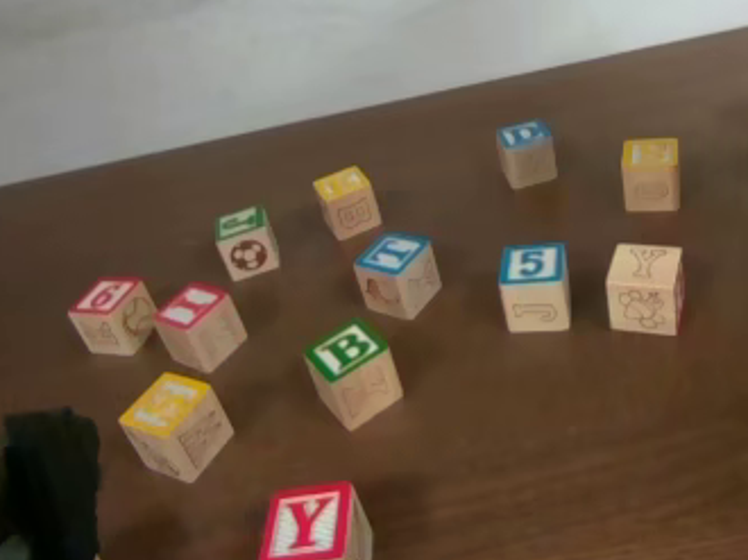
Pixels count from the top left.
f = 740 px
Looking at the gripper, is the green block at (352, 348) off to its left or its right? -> left
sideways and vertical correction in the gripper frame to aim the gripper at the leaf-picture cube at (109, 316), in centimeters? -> left 18.4 centimeters, down 16.0 centimeters
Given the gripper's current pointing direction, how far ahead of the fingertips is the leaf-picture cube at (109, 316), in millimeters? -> 244 millimeters
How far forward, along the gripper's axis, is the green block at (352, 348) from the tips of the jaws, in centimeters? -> 18.8 centimeters
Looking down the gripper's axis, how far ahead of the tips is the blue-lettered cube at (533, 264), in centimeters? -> 22.7 centimeters
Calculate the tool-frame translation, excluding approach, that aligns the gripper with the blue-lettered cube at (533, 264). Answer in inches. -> right 1.4 inches, down 4.6 inches
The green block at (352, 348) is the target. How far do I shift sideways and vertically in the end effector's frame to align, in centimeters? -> left 4.8 centimeters, down 13.6 centimeters
